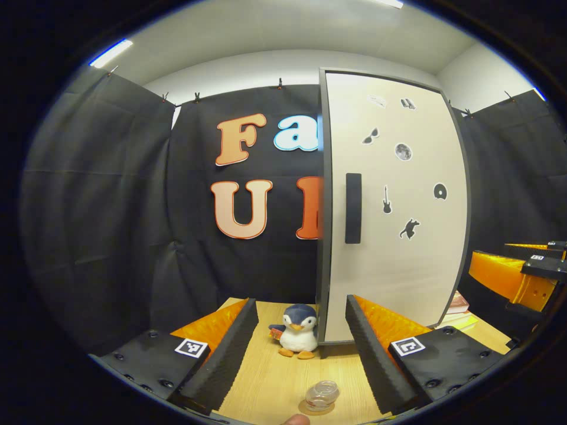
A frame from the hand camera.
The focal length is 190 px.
How much distance separates the camera from the penguin toy near (297, 337), in metres?
0.446 metres

How much distance separates the camera from the cabinet door near (395, 206), in metres?
0.331 metres

How much distance separates the camera from point (373, 87), in metres?
0.331 metres

How much distance separates the camera from point (387, 156), in metres?
0.331 metres

How much distance separates the camera from point (336, 192), in metres?
0.351 metres

How much distance separates the camera from point (268, 102), in metres?
0.887 metres

